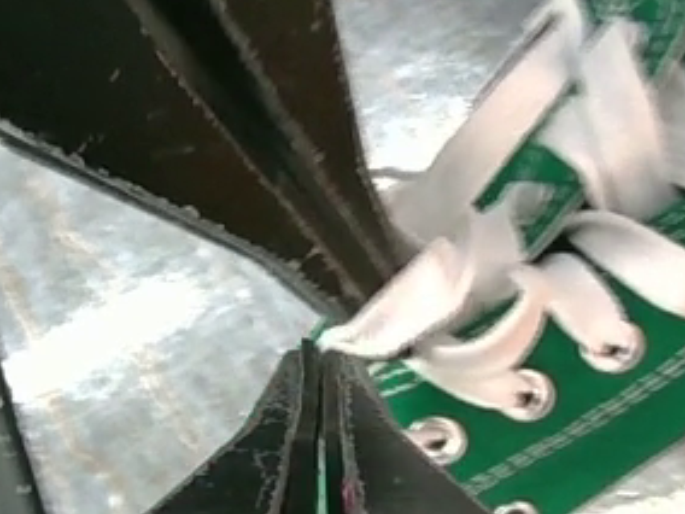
Of point <235, 184> and point <473, 418>, the one nearer the lens is point <235, 184>.
For point <47, 416> versus point <640, 411>, closer to the camera is point <640, 411>.
Point <524, 203> lies at roughly seventeen centimetres from the camera.
Point <445, 384> has a depth from the camera of seventeen centimetres.
